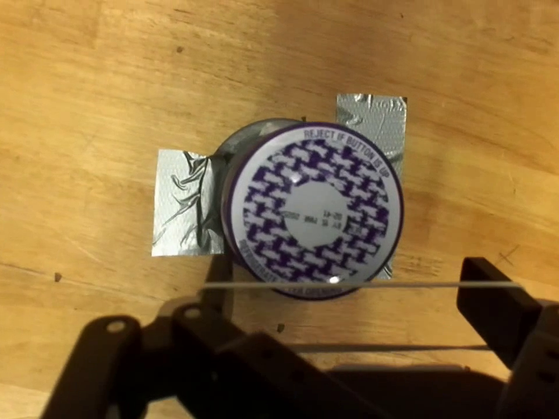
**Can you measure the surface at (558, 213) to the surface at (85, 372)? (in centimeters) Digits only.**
32.2

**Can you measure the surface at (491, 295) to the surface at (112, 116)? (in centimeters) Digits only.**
23.6

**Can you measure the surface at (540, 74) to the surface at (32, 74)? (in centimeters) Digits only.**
33.6

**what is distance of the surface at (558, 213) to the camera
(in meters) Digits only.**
0.306

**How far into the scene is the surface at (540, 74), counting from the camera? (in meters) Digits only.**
0.299

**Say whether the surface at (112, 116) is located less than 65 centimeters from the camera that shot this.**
Yes.

